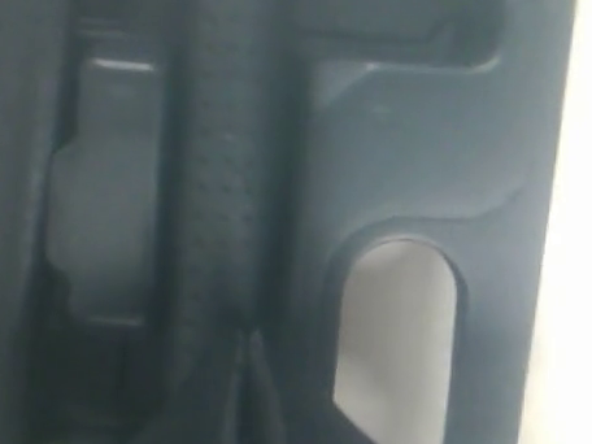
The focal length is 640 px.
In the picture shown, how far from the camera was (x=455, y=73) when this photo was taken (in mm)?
120

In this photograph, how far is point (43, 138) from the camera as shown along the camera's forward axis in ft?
0.378

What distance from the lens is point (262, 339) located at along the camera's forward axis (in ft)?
0.372

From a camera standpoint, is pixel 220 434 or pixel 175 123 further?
pixel 175 123

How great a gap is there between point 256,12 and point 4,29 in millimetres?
45

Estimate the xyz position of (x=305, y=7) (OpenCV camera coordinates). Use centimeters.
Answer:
(0.2, -4.0, 11.9)

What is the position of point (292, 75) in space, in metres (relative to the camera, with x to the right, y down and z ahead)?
(-0.001, -0.027, 0.119)

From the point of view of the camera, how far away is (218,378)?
93mm

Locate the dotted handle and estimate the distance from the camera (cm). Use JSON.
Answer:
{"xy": [222, 166], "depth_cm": 11.8}

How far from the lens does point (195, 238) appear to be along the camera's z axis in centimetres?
12.0

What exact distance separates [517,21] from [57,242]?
94 millimetres

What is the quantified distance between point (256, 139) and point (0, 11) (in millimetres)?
51

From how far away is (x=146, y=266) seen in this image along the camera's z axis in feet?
0.393

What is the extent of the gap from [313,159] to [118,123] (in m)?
0.037

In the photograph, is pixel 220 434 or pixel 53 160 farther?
pixel 53 160

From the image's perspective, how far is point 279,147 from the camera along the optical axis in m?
0.120

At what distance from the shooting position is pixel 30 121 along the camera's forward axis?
11.4cm
